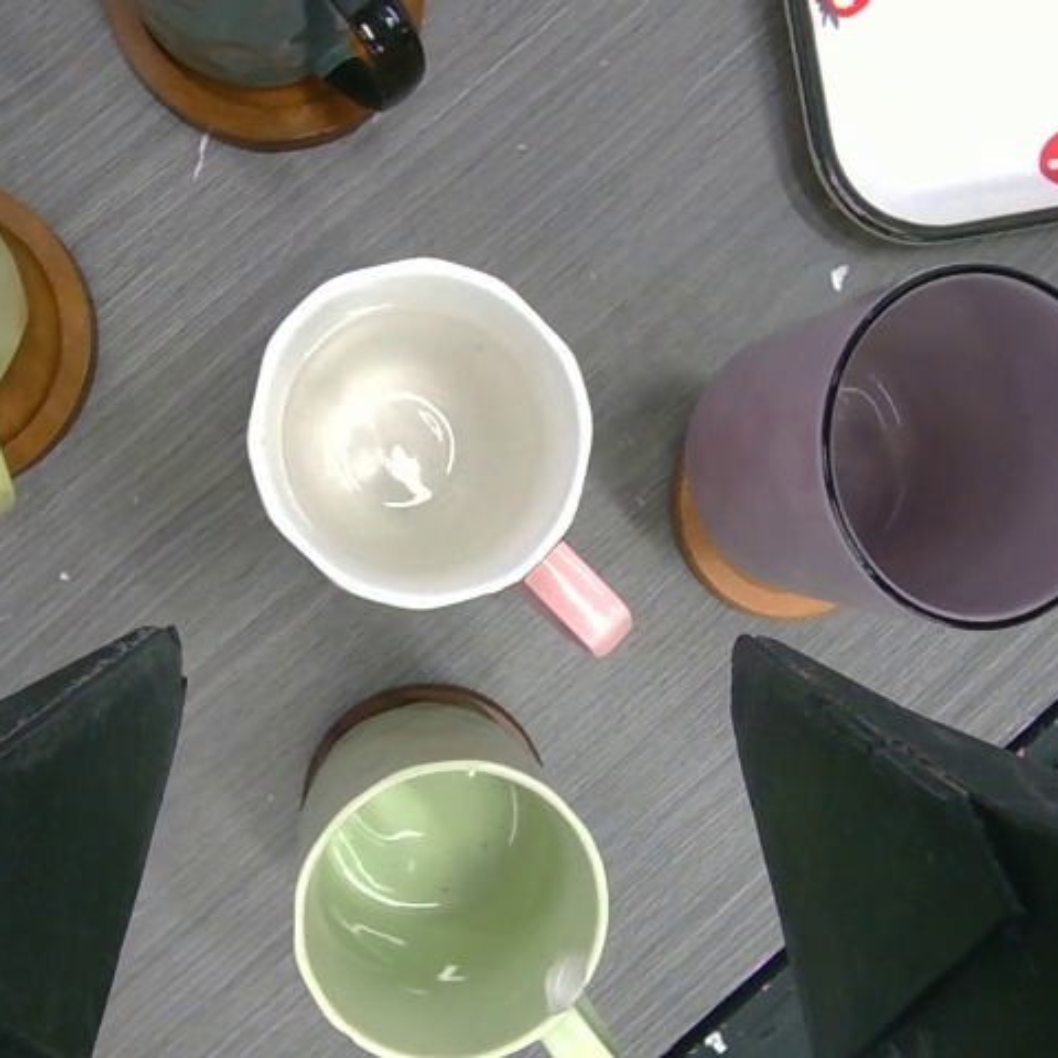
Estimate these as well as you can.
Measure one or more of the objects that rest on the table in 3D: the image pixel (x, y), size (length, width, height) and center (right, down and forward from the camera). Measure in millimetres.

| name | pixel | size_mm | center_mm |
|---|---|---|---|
| white mug | [419, 433] | [100, 83, 121] | [-27, -22, 288] |

